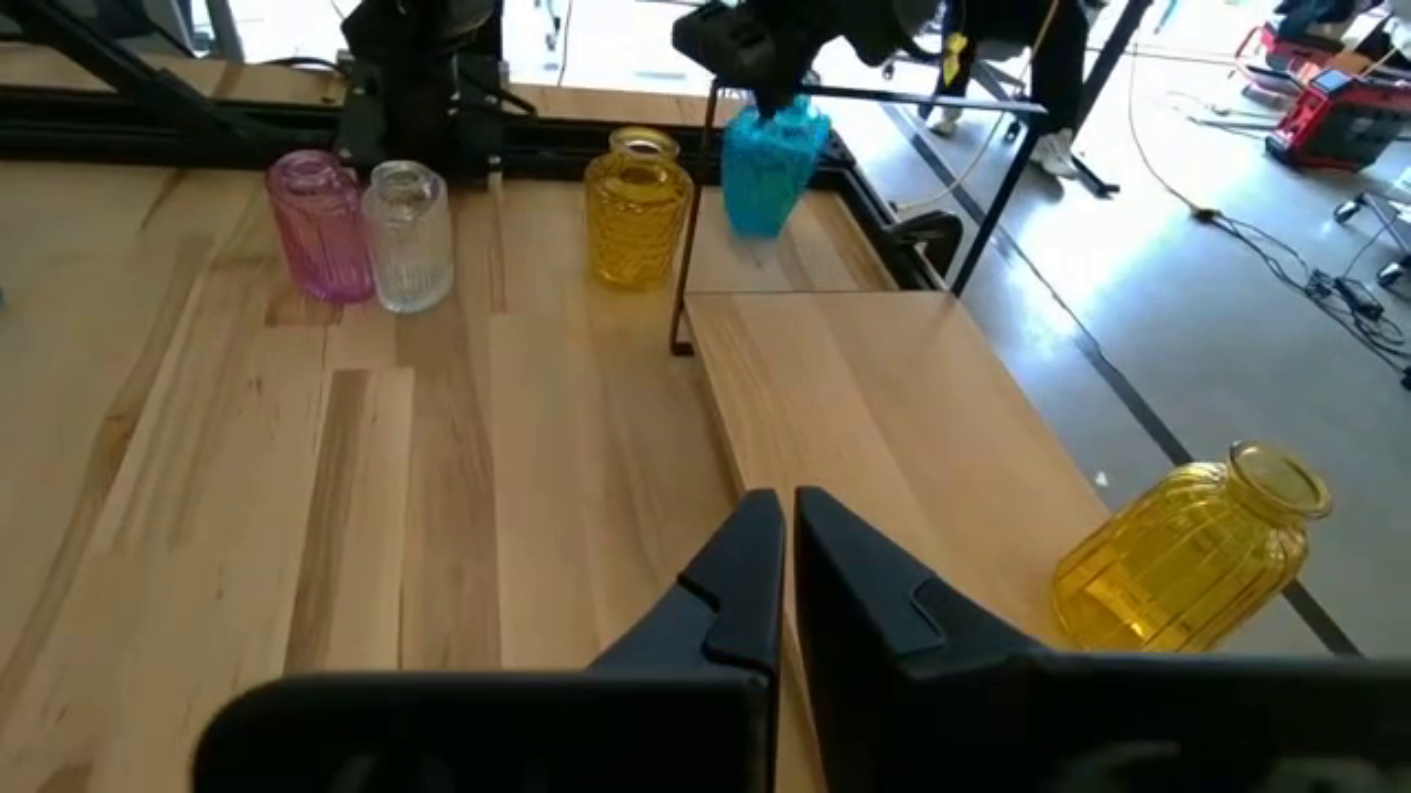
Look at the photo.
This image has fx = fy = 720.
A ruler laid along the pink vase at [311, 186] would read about 0.092m.
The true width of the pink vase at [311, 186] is 0.051m.
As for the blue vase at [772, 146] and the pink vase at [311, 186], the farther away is the blue vase.
